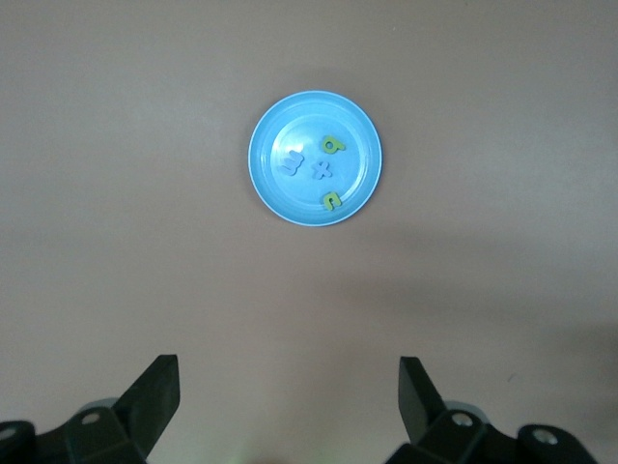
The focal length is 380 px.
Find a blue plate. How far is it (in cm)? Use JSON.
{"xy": [299, 121], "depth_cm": 56.4}
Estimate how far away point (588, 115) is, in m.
0.567
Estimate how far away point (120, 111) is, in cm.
57.4
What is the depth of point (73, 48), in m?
0.559
